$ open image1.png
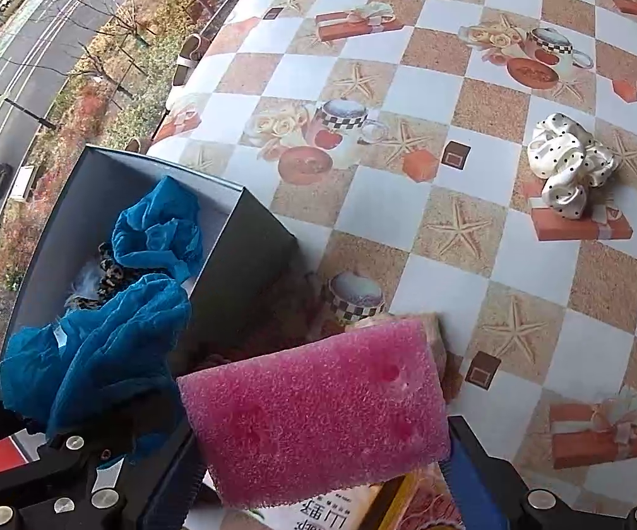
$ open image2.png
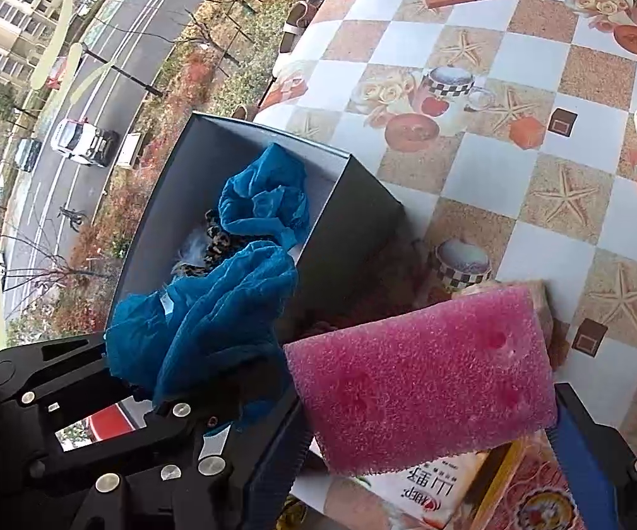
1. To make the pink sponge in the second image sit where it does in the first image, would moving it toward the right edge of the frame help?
No
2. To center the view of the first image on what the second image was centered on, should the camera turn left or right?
Left
